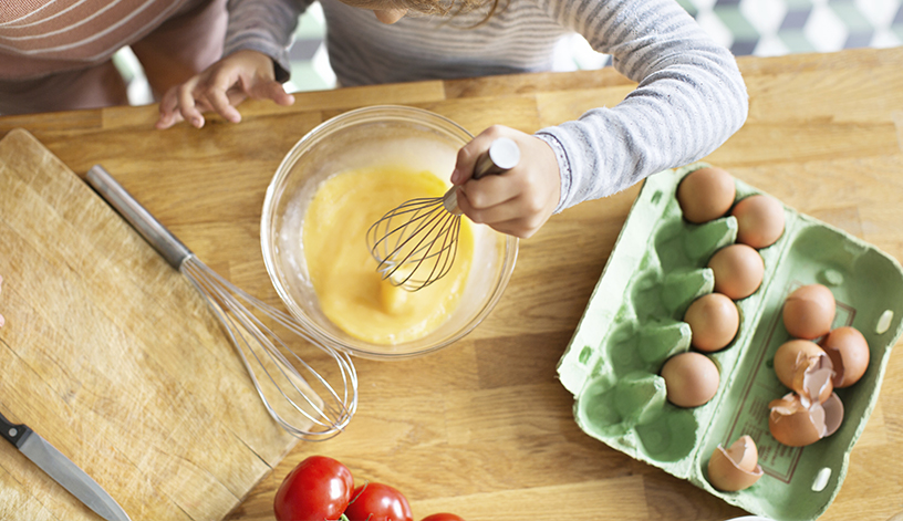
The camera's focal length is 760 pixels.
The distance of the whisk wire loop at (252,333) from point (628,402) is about 11.5 inches.
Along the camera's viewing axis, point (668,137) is 20.5 inches out.
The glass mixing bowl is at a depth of 24.1 inches.
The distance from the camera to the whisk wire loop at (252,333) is 22.9 inches.
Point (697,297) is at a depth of 23.5 inches.
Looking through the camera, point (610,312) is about 23.5 inches away.
